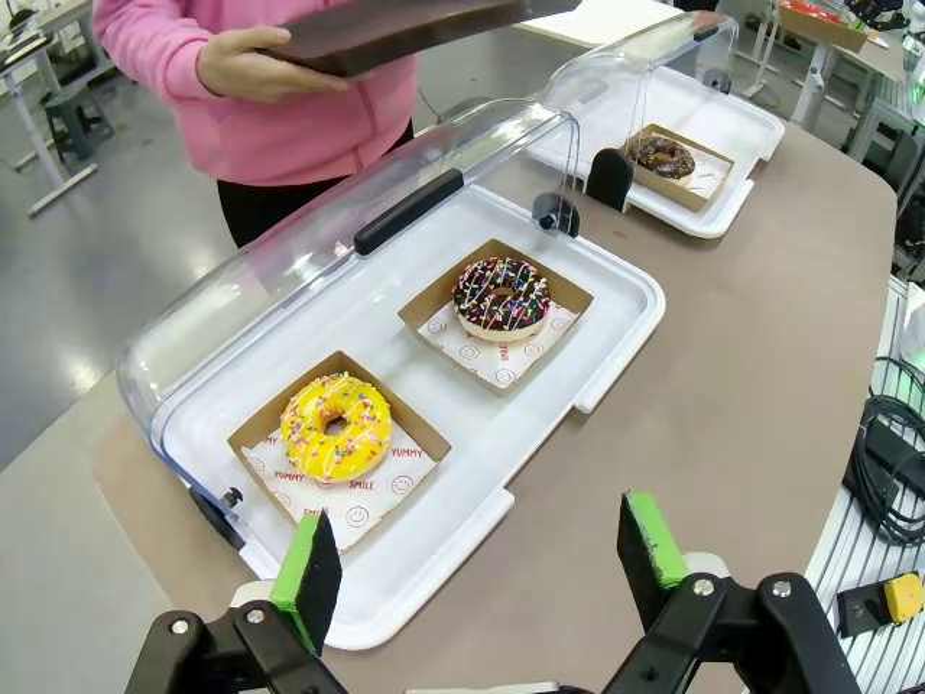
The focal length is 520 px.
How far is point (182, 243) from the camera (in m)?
1.937
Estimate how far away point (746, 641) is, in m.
0.085
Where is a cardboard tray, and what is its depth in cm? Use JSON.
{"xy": [262, 425], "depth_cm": 43.2}
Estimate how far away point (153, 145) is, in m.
2.433
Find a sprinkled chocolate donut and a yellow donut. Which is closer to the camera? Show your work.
Sprinkled chocolate donut: at (499, 292), depth ≈ 48.7 cm
Yellow donut: at (341, 456), depth ≈ 40.1 cm
Depths: 40.1 < 48.7
Answer: yellow donut
